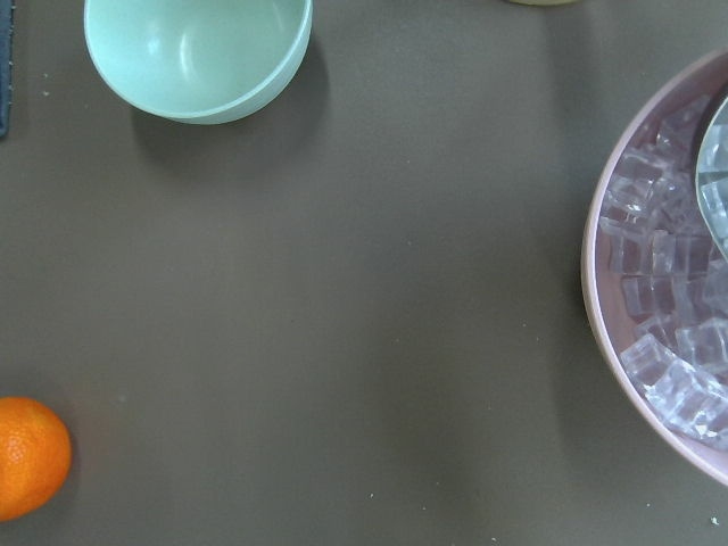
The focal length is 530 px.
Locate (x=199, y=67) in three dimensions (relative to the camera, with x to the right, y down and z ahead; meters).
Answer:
(-0.109, -0.134, 0.345)

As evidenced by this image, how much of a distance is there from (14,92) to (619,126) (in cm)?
40.9

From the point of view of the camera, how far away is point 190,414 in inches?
13.23

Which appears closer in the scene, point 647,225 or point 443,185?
point 647,225

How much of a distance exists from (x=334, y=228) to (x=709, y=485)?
0.851 ft

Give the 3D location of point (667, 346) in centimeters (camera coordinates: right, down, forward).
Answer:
(14.7, 3.7, 25.6)

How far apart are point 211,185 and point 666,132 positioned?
0.860 ft

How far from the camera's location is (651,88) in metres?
0.31

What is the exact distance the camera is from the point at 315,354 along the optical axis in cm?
32.8

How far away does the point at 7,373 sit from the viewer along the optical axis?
35.7 centimetres

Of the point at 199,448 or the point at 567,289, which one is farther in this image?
the point at 199,448

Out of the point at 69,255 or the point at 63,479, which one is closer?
the point at 63,479

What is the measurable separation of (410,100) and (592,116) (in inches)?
4.33

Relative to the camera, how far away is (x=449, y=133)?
32.7 cm

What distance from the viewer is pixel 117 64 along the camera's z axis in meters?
0.31

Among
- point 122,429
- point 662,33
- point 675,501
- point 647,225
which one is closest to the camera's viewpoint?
point 647,225

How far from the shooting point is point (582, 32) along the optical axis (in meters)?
0.32

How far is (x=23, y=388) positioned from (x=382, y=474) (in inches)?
9.78

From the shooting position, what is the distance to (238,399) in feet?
1.09

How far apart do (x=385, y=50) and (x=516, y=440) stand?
0.833 ft

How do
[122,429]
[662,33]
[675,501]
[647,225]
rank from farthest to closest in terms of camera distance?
[122,429], [662,33], [675,501], [647,225]

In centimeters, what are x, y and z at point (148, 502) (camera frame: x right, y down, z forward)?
(-13.9, 14.8, 33.5)

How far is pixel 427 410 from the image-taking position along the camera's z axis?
315mm
